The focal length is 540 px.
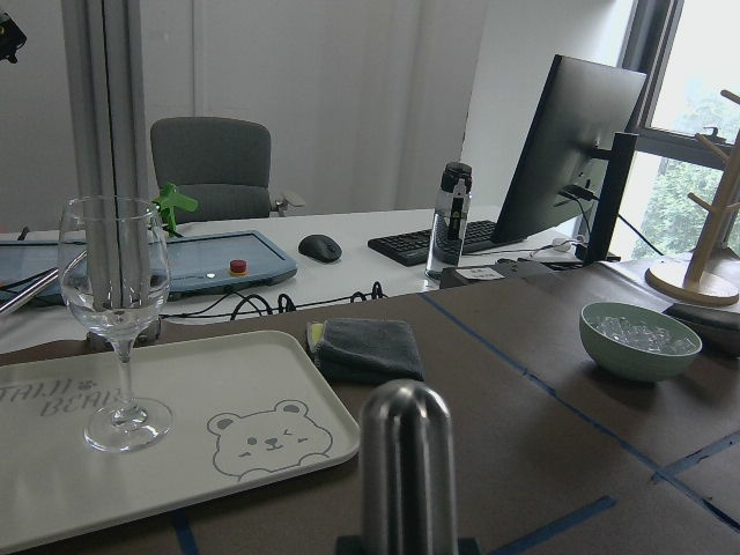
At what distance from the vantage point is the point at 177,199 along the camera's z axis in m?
1.178

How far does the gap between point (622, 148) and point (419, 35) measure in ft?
5.416

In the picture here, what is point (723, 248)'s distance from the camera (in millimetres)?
1166

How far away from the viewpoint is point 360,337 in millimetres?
624

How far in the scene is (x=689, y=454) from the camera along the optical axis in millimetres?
516

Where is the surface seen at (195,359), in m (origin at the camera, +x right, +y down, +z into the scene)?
(-0.185, 0.083, 0.570)

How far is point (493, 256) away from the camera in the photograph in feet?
4.201

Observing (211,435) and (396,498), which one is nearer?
(396,498)

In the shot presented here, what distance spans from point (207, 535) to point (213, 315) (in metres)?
0.538

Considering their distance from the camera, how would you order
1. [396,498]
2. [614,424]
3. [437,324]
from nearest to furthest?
[396,498] < [614,424] < [437,324]

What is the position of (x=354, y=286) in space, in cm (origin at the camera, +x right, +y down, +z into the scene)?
(-3.2, 1.1, 105.1)

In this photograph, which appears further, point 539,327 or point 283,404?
point 539,327

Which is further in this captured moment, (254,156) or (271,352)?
(254,156)

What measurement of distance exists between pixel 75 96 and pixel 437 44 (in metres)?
2.120

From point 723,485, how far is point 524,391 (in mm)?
194

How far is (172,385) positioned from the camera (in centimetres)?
52.4

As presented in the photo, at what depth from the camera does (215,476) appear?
1.382 ft

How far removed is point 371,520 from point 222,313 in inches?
31.39

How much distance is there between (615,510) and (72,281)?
0.458 meters

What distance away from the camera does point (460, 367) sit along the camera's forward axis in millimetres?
619

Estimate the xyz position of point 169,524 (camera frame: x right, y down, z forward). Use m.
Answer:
(-0.142, 0.172, 0.378)

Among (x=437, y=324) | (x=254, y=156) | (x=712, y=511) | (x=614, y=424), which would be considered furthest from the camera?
(x=254, y=156)

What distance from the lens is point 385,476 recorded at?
117 millimetres
